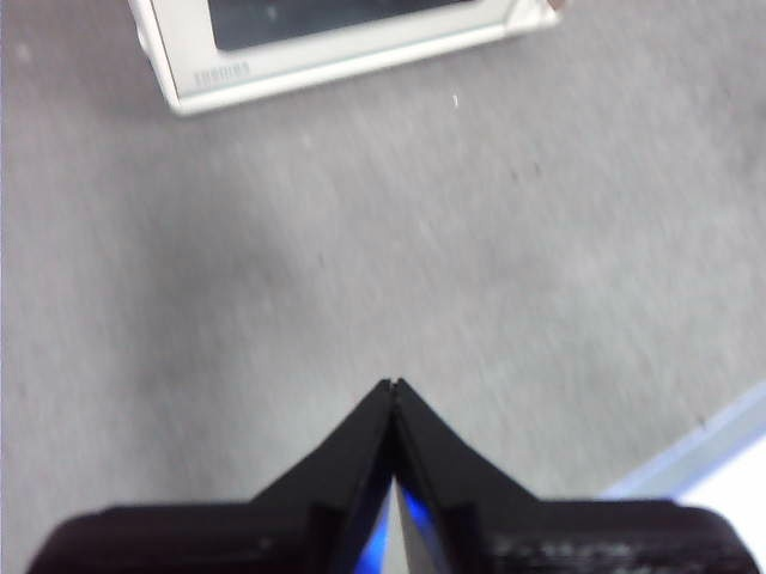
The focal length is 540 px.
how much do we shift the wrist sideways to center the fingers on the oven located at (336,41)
Left: 4.4 cm.

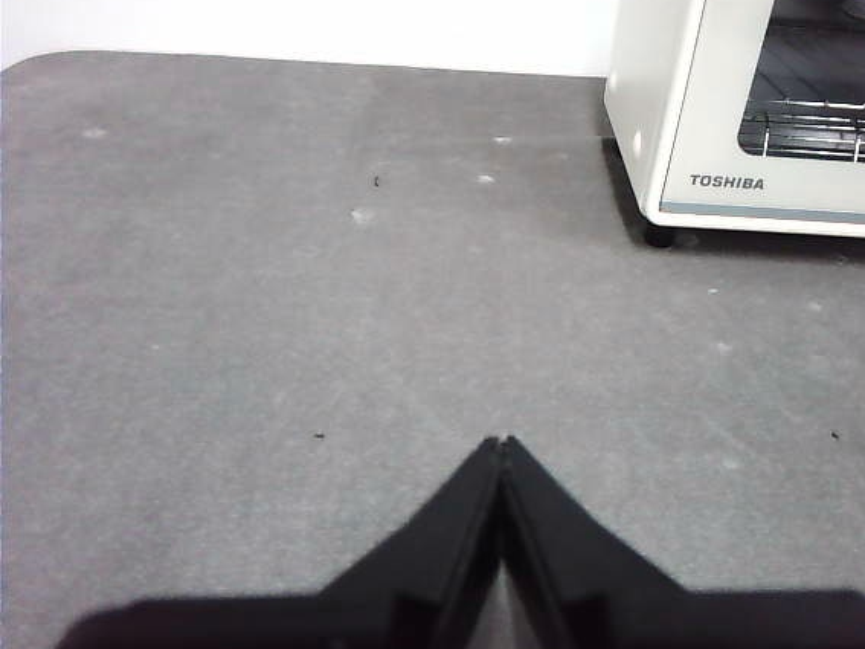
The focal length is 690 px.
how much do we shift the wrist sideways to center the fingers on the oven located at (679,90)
Right: 8.9 cm.

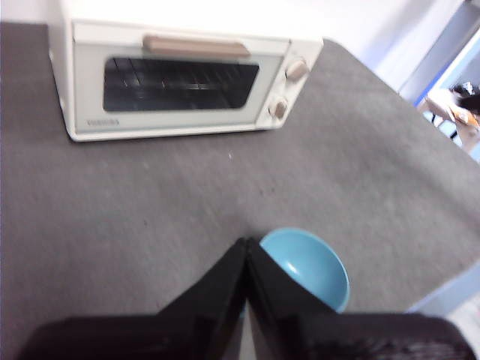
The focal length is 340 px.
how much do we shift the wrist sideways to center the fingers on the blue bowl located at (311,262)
Right: 8.9 cm.

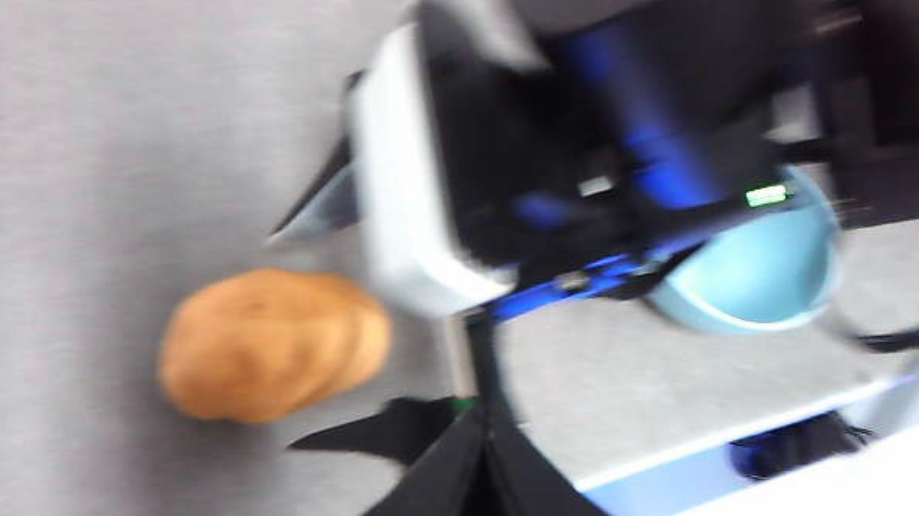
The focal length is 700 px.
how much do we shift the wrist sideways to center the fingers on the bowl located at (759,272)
Right: 16.4 cm.

